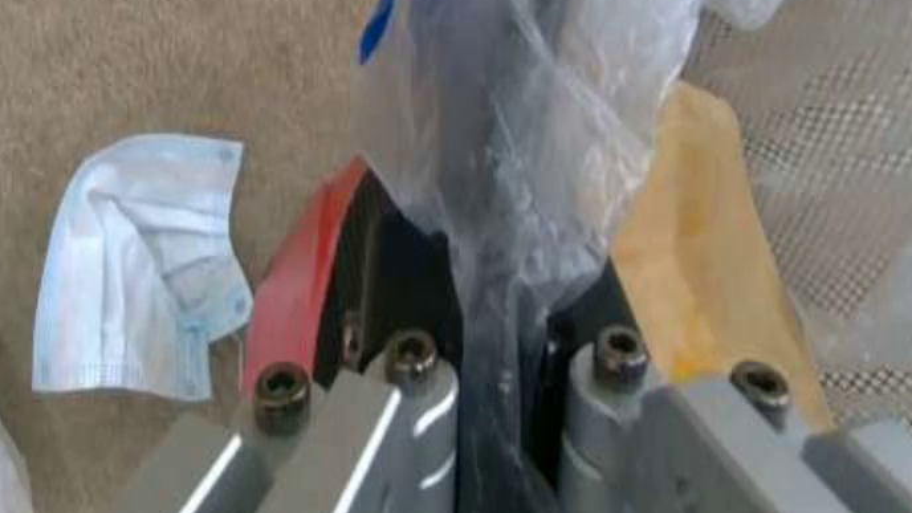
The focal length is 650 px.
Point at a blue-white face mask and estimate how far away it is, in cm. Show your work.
Location: (146, 284)
Endpoints: (47, 259), (241, 271)
Span in pixels = √((241 − 47)² + (271 − 259)²) = 194 px
Physical span ≈ 10.2 cm
Depth = focal length × physical span ÷ span in pixels = 650 × 10.2 ÷ 194 = 34.2 cm
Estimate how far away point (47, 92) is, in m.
0.36
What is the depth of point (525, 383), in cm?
10.3
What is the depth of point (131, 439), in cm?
36.0
